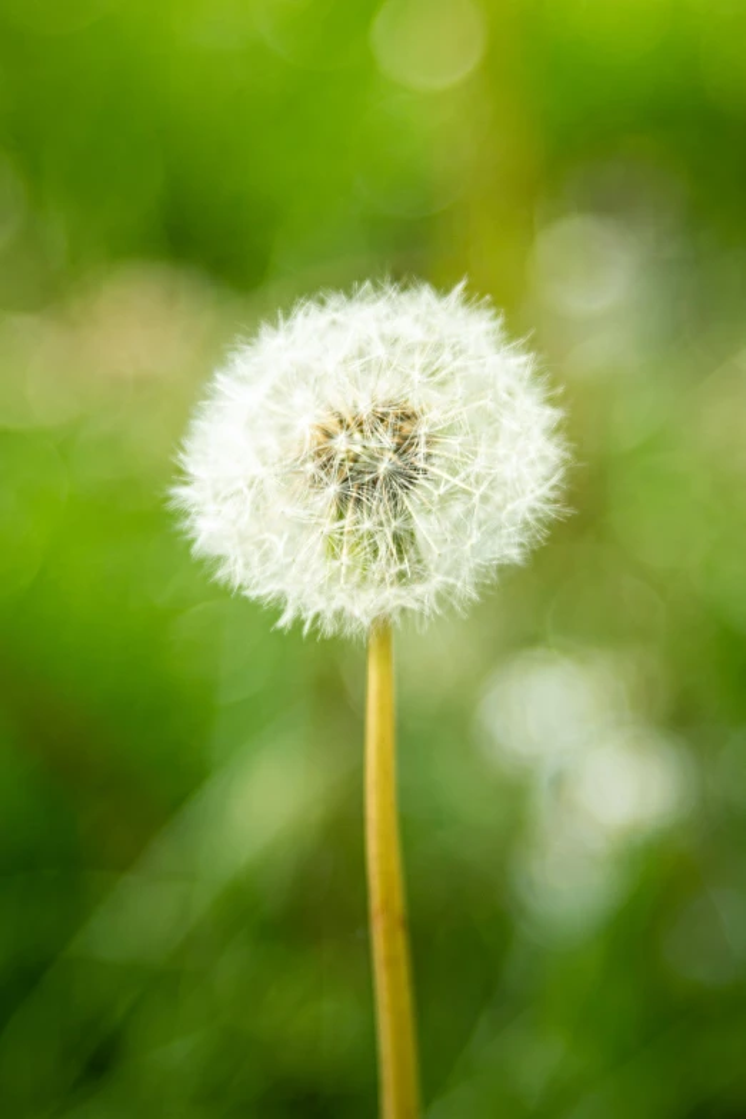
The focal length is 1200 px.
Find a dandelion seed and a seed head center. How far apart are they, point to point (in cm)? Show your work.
Dandelion seed: at (373, 459), depth ~ 13.2 cm
Seed head center: at (369, 452), depth ~ 13.3 cm
Offset across the image ~ 0.1 cm
Depth offset = 13.3 - 13.2 = 0.1 cm
Total distance = sqrt(offset across the image**2 + depth offset**2) = sqrt(0.1**2 + 0.1**2) = 0.1 cm
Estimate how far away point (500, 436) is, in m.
0.14
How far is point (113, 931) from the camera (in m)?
0.18
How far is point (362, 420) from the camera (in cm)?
13.5
